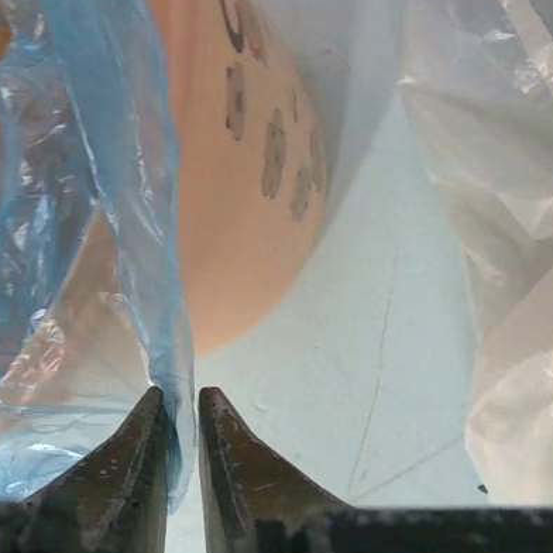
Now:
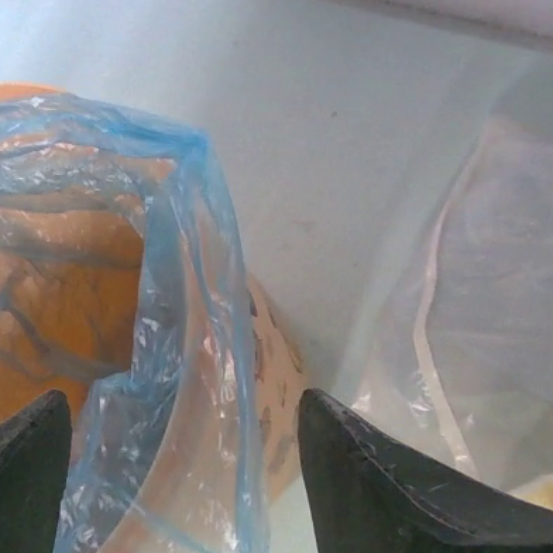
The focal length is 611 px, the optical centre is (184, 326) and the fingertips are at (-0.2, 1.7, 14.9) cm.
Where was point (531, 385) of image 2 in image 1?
out of view
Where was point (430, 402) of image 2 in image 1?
[511, 27]
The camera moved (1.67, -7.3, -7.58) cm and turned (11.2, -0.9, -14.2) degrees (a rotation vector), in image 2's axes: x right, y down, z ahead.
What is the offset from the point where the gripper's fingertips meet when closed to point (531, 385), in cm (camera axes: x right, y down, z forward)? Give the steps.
In image 1: out of view, so can't triangulate
Depth by eye ~ 26.7 cm
Right of the camera = (x - centre x) * depth / focal length = (531 - 184) * 26.7 / 611 = 15.2 cm
Down from the camera = (y - centre y) * depth / focal length = (385 - 326) * 26.7 / 611 = 2.6 cm
From the fingertips = (right, down, depth) - fingertips = (15.2, 2.6, 26.7) - (-0.2, 1.7, 14.9) = (15.4, 0.9, 11.8) cm
Would closing now pinch that exact spot? no
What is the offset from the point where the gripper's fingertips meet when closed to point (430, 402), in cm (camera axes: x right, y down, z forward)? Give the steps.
In image 1: (511, 27)
Lens distortion: small
Corrected for the turn = (511, 27) rotated by (-11.2, 0.9, 14.2) degrees = (550, 244)
Disparity in y = 244 - 402 = -158 px
Pixels from centre = 244 - 326 = -82 px
Depth = (focal length * move down - pixels from centre * move ahead) / disparity = (611 * (-7.3) - (-82) * (-7.58)) / (-158) = (-4460.3 - 621.56) / (-158) = -5081.86 / (-158) = 32.2 cm
Right of the camera ~ 13.1 cm
Down from the camera ~ 4.1 cm
From the fingertips = (right, down, depth) - fingertips = (13.1, 4.1, 32.2) - (-0.2, 1.7, 14.9) = (13.3, 2.4, 17.3) cm
Would closing now pinch that exact spot? no
